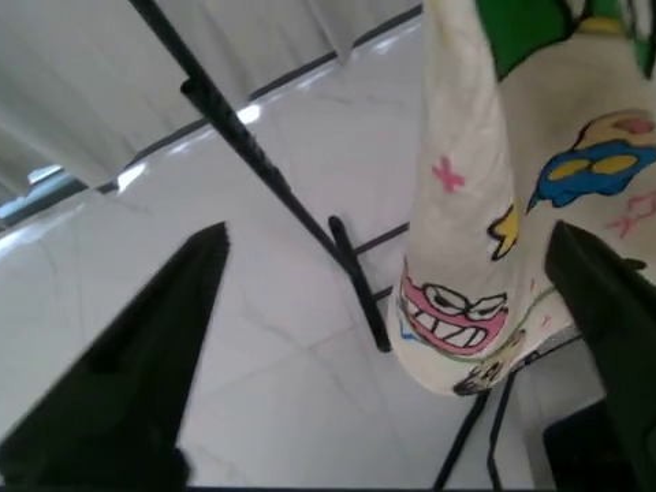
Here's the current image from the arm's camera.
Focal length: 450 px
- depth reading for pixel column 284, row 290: 4.1 ft
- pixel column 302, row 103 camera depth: 4.9 ft
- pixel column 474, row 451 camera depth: 3.0 ft
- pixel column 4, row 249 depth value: 5.5 ft
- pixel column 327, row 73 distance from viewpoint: 5.0 ft
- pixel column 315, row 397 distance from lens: 3.6 ft
